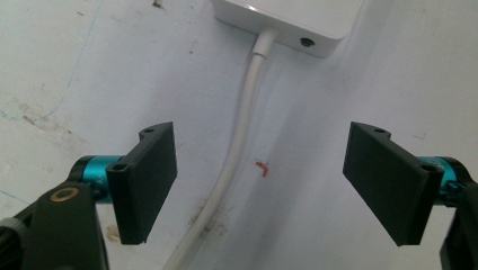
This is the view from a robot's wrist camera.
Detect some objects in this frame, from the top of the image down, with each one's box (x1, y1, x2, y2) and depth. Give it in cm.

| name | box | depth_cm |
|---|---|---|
| white power adapter | [212, 0, 363, 57] | 13.3 |
| white cable | [163, 27, 278, 270] | 14.7 |

